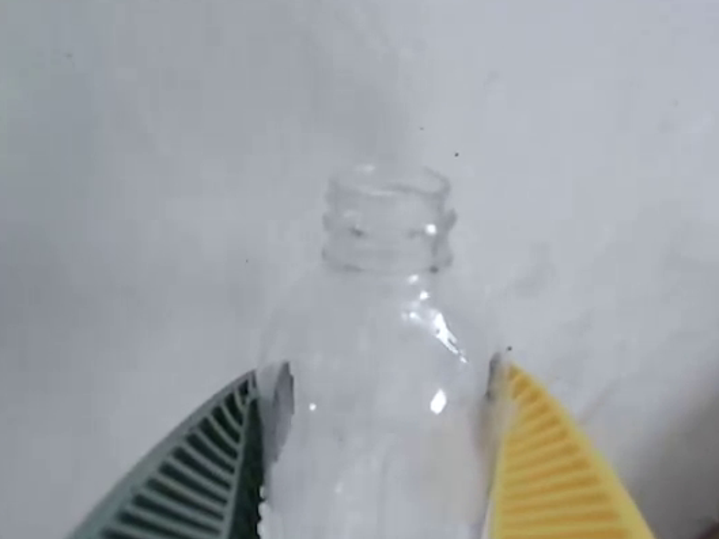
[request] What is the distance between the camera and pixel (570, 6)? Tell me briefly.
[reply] About 0.173m from the camera.
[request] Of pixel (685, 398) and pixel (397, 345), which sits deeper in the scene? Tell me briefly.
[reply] Pixel (685, 398) is further.
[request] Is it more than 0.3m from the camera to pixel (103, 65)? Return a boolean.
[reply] false
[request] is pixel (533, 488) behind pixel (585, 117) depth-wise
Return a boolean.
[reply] false
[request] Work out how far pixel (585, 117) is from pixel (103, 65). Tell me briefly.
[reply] The distance is about 0.132m.
